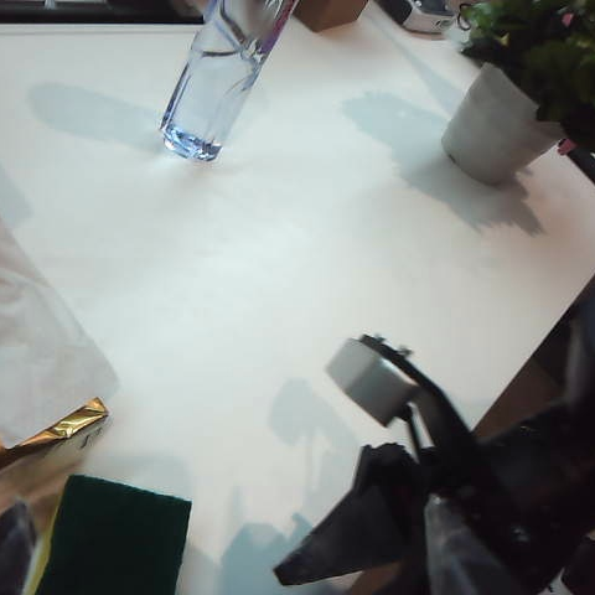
Q1. To reach the sponge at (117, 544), which is stationary, would the bottle move closer to the camera or farther from the camera?
A1. closer

Q2. Does the sponge appear to the left or to the right of the bottle in the frame?
A2. left

Q3. In the displayed image, does the bottle lie down or up relative to the sponge?
A3. up

